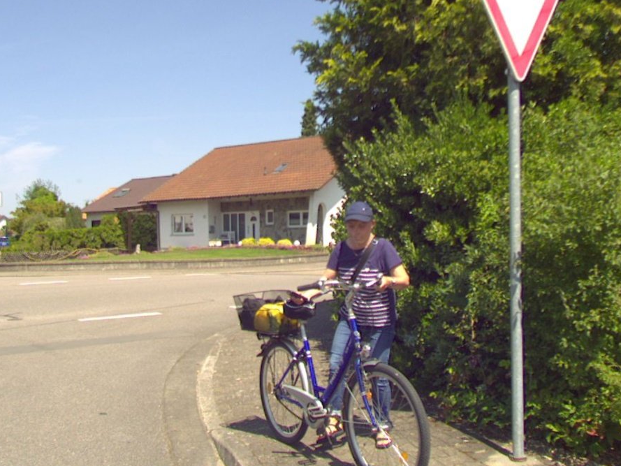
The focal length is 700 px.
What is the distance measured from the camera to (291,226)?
41.6 m

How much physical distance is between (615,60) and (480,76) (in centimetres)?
147

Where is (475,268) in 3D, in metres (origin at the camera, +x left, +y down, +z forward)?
(-1.10, 0.23, 4.84)

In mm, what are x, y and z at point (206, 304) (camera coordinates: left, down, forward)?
(2119, 1394, 14007)

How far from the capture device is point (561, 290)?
4.34m

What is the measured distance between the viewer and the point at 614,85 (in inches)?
276

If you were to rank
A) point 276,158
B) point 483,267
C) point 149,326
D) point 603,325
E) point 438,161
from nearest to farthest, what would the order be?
1. point 603,325
2. point 483,267
3. point 438,161
4. point 149,326
5. point 276,158

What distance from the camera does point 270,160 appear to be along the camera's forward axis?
4586 centimetres

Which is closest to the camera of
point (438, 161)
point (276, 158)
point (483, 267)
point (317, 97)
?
point (483, 267)

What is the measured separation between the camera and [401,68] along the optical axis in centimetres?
729

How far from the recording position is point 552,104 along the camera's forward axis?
6.44m

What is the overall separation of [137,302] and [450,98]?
9.15 m

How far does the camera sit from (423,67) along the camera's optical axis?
680 cm

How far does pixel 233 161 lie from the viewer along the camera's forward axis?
4860cm

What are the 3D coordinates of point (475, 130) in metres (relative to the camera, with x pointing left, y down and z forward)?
(-1.39, -0.85, 6.11)

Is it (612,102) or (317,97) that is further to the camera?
(317,97)

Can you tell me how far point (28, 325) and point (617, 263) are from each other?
936 centimetres

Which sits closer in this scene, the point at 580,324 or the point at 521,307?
the point at 580,324

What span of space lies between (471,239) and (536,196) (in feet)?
3.07

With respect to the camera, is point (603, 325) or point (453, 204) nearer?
point (603, 325)

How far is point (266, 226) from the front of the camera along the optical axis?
42696 millimetres

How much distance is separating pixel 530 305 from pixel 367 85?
10.1 ft

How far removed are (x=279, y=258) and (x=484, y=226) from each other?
101 feet
